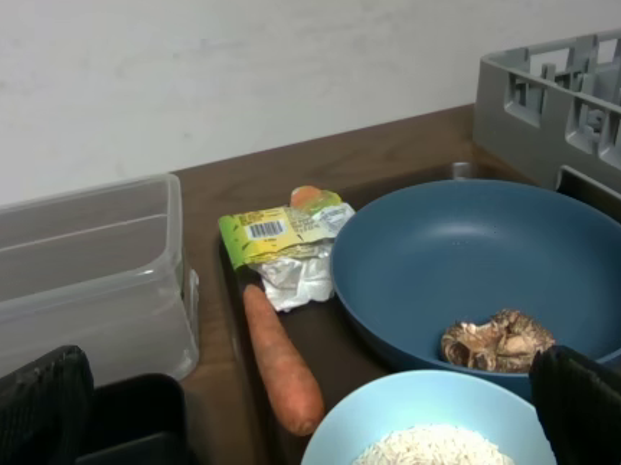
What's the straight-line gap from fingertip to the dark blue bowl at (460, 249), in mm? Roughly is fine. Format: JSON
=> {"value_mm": 310}
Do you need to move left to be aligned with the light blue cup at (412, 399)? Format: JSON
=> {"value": false}
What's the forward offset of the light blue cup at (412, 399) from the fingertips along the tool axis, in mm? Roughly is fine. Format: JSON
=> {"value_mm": 98}
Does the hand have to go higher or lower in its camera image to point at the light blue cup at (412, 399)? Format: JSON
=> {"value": "down"}
